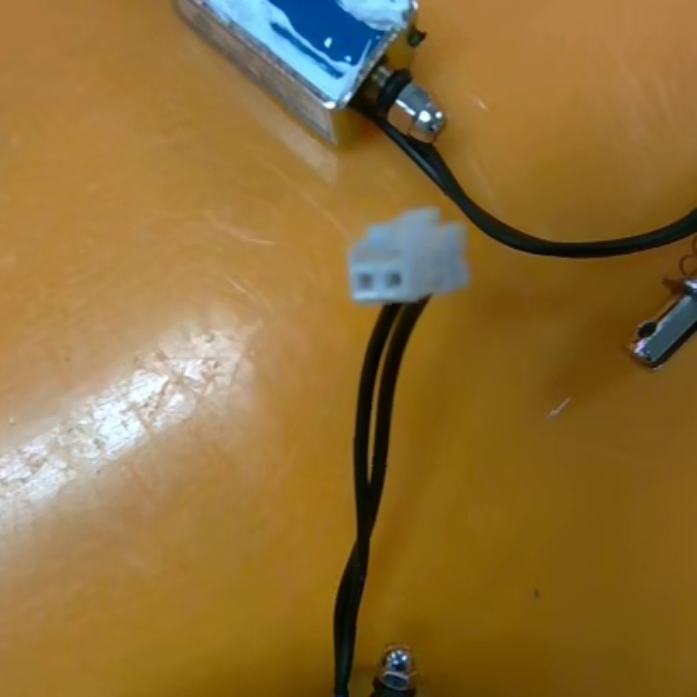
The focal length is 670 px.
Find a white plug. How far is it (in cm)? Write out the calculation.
Position in the image: (412, 255)
Edge pixels: (348, 259), (461, 252)
Size in the image = sqrt((461 - 348)^2 + (259 - 252)^2) = 113 px
Physical size: about 1.6 cm
Distance = focal length * physical size / size in the image = 670 * 1.6 / 113 = 9.5 cm
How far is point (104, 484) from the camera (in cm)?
10.0
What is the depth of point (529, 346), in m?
0.09
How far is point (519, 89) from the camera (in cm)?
9.0
